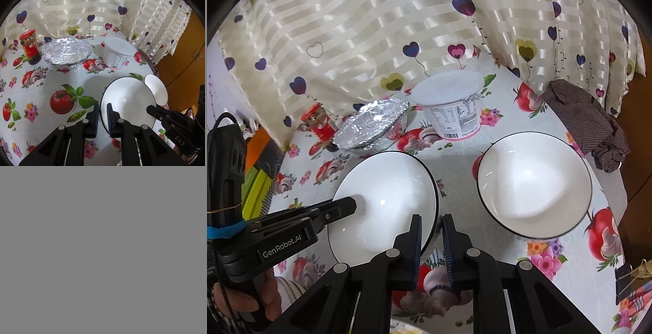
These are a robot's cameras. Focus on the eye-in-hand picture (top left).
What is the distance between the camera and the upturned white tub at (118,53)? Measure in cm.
Somewhere near 22.2 cm.

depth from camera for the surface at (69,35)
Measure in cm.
I'd say 34.2 cm.

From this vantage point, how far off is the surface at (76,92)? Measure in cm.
The camera is 20.9 cm from the surface at (76,92).

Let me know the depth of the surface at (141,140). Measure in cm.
Roughly 5.4 cm.

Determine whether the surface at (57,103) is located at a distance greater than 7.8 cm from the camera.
yes

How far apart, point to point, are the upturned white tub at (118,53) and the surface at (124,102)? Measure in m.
Looks like 0.147 m.

